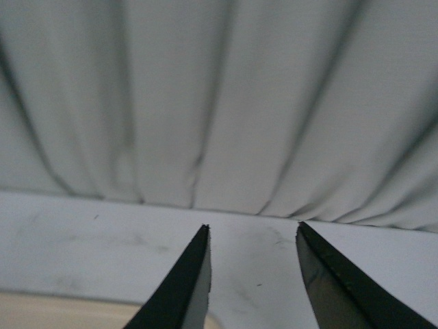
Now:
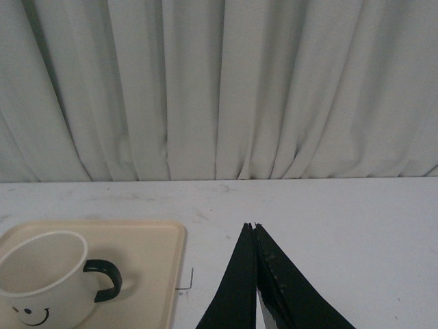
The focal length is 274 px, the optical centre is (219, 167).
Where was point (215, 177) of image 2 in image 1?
[260, 213]
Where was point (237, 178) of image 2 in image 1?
[290, 217]
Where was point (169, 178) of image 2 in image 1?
[191, 206]
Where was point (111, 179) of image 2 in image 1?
[101, 197]
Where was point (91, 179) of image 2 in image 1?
[70, 195]
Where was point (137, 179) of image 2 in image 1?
[142, 201]
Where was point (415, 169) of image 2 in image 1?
out of view
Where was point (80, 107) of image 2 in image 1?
[46, 94]
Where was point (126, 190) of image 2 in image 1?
[125, 225]
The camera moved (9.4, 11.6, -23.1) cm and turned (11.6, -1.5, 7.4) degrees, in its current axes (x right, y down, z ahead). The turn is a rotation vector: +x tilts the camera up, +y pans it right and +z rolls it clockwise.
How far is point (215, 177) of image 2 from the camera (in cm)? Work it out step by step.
In image 1: (260, 213)
Lens distortion: small
Corrected for the turn = (260, 213) rotated by (-11.6, 1.5, -7.4) degrees = (280, 266)
Parallax in y = 266 − 177 = 89 px
Pixels from centre = 266 − 167 = 99 px
Depth = (focal length × move down − pixels from centre × move ahead) ÷ parallax = (274 × 11.6 − 99 × (-23.1)) ÷ 89 = (3178.4 − (-2286.9)) ÷ 89 = 5465.3 ÷ 89 = 61.4 cm
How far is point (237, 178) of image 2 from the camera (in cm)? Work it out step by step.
In image 1: (290, 217)
Lens distortion: small
Corrected for the turn = (290, 217) rotated by (-11.6, 1.5, -7.4) degrees = (312, 267)
Parallax in y = 267 − 178 = 89 px
Pixels from centre = 267 − 167 = 100 px
Depth = (focal length × move down − pixels from centre × move ahead) ÷ parallax = (274 × 11.6 − 100 × (-23.1)) ÷ 89 = (3178.4 − (-2310)) ÷ 89 = 5488.4 ÷ 89 = 61.7 cm
